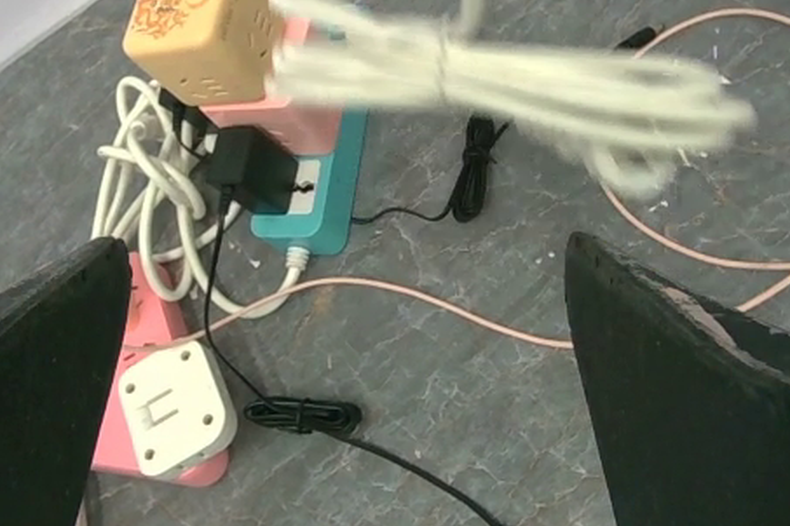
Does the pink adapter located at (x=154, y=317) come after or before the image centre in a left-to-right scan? before
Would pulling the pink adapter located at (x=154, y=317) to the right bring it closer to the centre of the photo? yes
